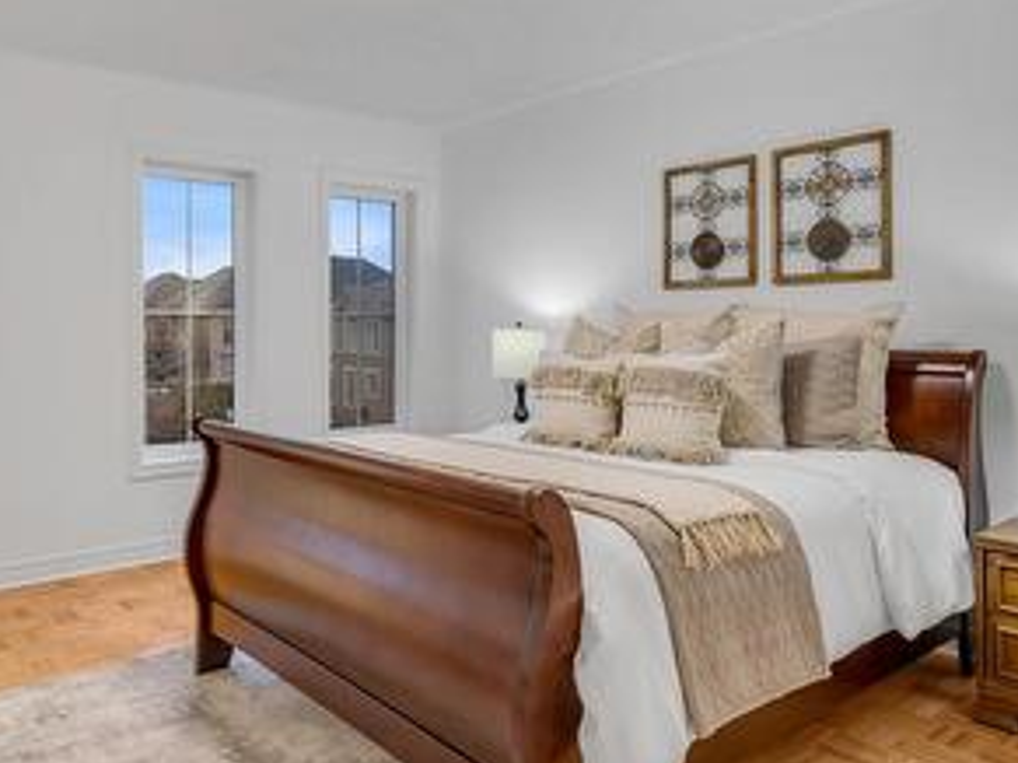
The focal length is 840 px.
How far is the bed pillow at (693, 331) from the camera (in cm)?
342.8
